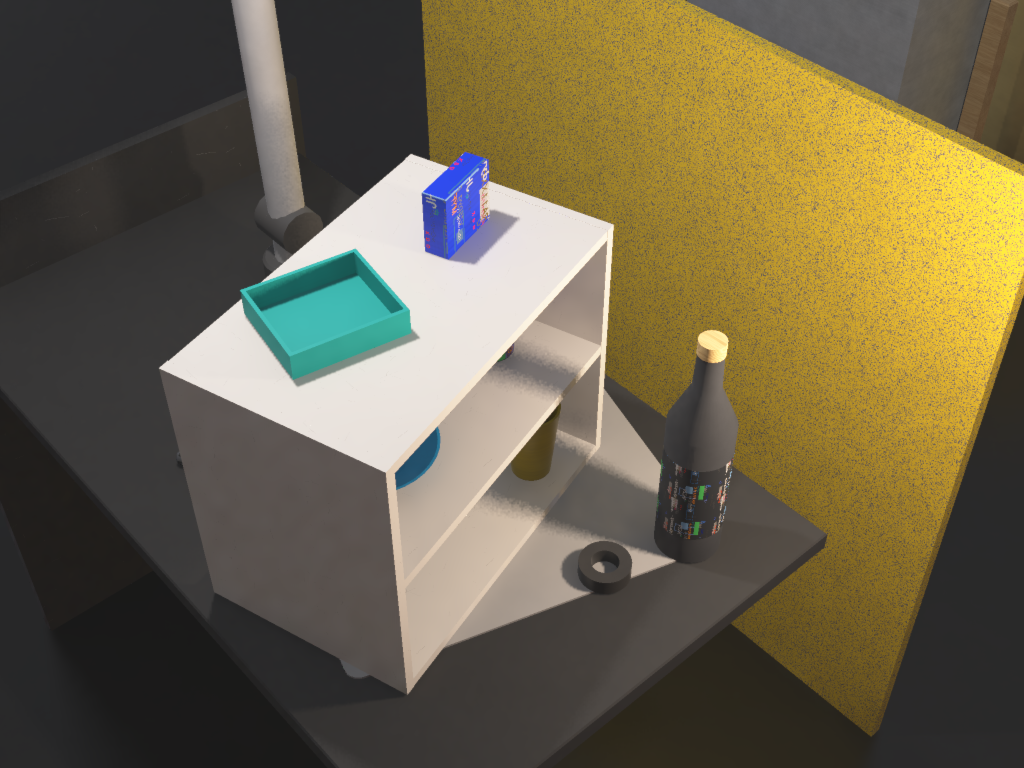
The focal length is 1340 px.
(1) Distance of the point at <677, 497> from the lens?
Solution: 4.8 ft
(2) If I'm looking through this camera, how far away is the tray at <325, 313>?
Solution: 4.3 ft
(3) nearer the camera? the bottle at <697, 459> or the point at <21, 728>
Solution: the bottle at <697, 459>
